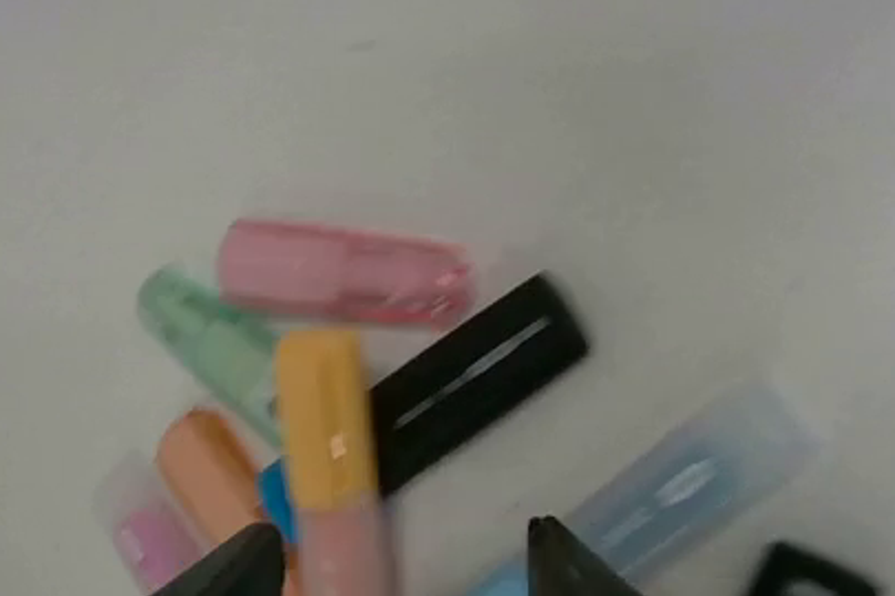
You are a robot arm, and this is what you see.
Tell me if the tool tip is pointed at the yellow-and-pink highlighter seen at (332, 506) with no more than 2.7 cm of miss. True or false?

false

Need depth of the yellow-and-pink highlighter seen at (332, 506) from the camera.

22.4 cm

